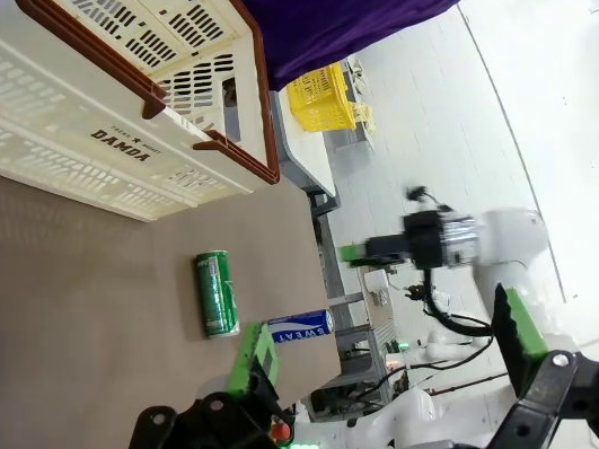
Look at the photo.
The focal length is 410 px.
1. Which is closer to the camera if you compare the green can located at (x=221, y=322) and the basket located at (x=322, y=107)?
Looks like the green can.
